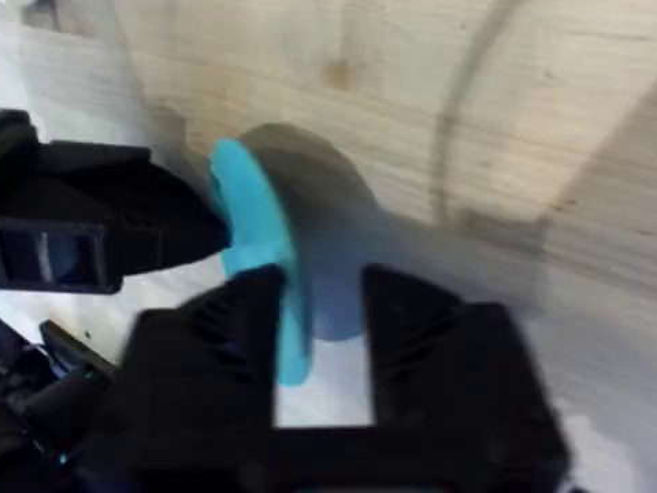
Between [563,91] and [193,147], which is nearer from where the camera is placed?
[563,91]

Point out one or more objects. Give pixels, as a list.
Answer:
- plate (264,260)

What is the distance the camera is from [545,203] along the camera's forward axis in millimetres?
169

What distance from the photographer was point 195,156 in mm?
265

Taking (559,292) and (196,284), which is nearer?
(559,292)

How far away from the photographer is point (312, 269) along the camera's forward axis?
24.8 centimetres

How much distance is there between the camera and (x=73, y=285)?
219mm

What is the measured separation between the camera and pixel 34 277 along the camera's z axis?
21.7 cm

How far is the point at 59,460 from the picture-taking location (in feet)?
1.361

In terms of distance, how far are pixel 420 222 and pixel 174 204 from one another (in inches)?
4.93

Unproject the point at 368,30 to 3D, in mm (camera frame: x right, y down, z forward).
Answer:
(15, -78, 180)

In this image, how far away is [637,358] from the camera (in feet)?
0.568

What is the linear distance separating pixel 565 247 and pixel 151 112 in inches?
8.56

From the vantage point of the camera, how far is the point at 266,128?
0.228 meters

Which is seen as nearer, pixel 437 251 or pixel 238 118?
pixel 437 251

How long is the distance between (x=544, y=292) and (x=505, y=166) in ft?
0.159

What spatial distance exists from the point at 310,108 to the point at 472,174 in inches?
2.90

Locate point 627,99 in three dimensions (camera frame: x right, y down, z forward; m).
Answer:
(0.085, -0.042, 0.144)
